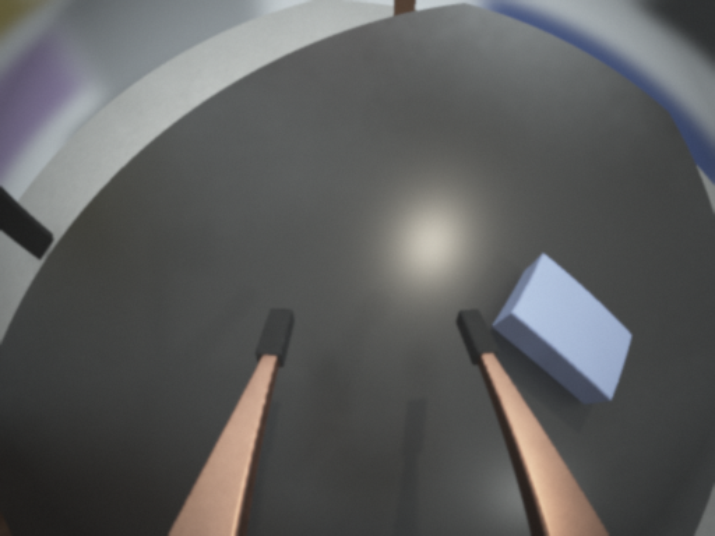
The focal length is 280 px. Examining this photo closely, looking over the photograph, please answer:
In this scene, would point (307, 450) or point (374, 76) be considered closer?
point (307, 450)

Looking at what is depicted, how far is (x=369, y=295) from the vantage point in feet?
0.530

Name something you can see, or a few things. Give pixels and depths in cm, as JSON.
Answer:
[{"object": "box", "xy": [564, 331], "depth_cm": 12.0}]

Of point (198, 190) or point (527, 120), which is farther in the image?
point (527, 120)

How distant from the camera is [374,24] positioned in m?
0.400

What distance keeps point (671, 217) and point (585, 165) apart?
0.157 metres

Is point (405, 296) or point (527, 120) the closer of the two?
point (405, 296)

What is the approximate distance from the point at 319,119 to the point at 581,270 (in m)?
0.258

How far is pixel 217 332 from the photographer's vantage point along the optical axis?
15.2 centimetres

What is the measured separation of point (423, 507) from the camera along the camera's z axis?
0.351 ft

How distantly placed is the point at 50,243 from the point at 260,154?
2.448m

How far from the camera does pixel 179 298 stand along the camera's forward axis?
16.2cm

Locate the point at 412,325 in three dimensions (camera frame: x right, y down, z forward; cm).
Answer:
(3.1, 3.2, 15.3)

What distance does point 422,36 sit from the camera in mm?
364

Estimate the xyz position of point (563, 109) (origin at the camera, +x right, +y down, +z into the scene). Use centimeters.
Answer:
(27.8, -21.4, 26.9)

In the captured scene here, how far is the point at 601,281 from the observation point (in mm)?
160

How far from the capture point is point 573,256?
0.170 meters

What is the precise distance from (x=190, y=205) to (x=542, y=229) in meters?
0.274
